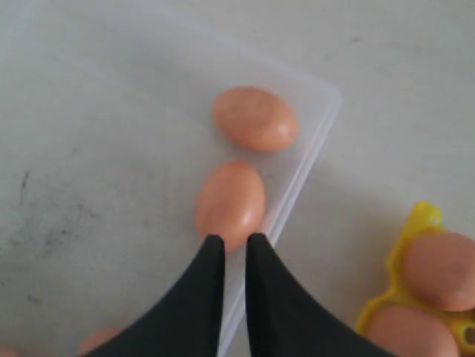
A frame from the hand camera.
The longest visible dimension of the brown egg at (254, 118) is 2.2 inches.
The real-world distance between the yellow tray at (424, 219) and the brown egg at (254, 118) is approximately 4.8 inches.
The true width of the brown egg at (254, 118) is 1.5 inches.
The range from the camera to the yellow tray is 8.9 inches.
